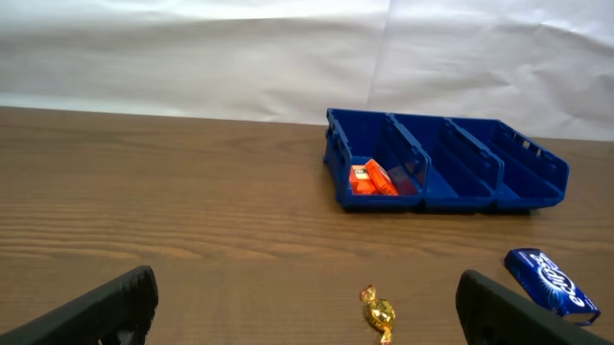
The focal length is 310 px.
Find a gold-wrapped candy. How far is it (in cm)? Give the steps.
Location: (378, 308)
Opposite edges: (368, 321), (391, 307)
Apparent size = sqrt((391 - 368)^2 + (321 - 307)^2) = 27 px
Physical size: about 2.4 cm
Depth = focal length * physical size / apparent size = 310 * 2.4 / 27 = 27.6 cm
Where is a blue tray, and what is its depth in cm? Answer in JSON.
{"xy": [461, 163], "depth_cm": 44.9}
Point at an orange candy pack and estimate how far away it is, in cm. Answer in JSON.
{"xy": [378, 175], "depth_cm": 42.5}
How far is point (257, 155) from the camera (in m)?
0.499
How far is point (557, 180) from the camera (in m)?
0.407
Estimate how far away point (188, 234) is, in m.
0.338
